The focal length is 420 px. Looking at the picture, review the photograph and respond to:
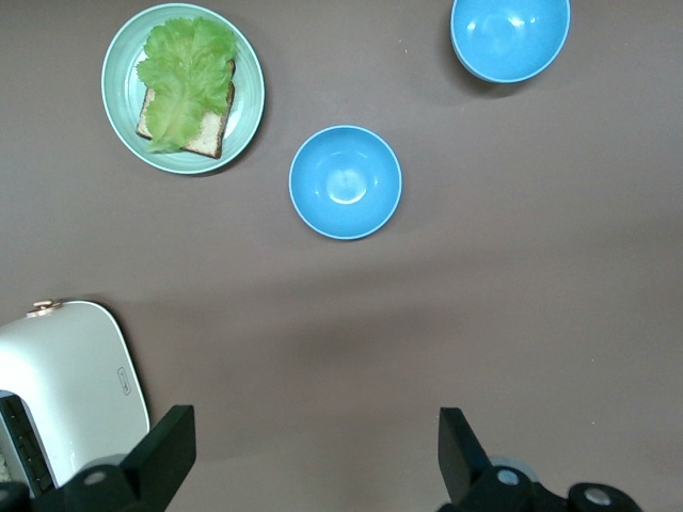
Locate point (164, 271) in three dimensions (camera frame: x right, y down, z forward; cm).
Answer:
(-24.7, 1.5, 56.7)

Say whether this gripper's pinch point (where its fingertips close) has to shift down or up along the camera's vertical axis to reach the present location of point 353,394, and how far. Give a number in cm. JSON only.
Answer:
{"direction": "down", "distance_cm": 13.0}

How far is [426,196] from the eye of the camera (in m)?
0.55

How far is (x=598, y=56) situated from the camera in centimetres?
51.5

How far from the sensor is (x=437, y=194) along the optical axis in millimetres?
546

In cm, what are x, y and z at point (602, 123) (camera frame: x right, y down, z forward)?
(33.2, -17.7, 52.9)

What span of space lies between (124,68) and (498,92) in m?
0.47

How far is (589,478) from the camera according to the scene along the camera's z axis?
24.12 inches

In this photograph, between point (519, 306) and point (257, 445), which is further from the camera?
point (257, 445)

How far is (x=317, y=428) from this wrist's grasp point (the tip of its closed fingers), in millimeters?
477

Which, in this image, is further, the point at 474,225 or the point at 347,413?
the point at 347,413

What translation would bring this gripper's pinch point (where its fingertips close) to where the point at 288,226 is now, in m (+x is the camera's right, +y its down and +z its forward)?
(-0.065, -0.108, 0.391)

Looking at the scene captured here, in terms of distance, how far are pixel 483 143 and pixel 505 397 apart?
0.36 metres

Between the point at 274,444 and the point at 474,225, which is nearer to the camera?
the point at 474,225

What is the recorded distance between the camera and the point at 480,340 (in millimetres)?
579

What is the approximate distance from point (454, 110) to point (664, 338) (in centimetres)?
43.5

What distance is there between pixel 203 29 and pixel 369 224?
0.31 m

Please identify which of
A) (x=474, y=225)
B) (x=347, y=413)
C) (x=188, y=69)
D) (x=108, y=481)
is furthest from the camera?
(x=347, y=413)

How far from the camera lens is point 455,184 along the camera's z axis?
1.785ft

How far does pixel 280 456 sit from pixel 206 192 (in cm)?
39.7

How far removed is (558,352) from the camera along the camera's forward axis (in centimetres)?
58.1

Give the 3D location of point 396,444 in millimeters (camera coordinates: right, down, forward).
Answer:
(76, 271, 607)

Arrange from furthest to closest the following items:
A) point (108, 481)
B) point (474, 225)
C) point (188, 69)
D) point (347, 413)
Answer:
1. point (347, 413)
2. point (474, 225)
3. point (188, 69)
4. point (108, 481)

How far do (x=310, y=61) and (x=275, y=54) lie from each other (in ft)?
0.14

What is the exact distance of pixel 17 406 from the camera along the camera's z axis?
0.45 metres

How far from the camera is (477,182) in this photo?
1.782 ft

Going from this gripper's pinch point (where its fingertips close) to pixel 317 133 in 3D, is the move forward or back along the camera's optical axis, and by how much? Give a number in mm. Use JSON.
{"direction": "forward", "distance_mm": 319}
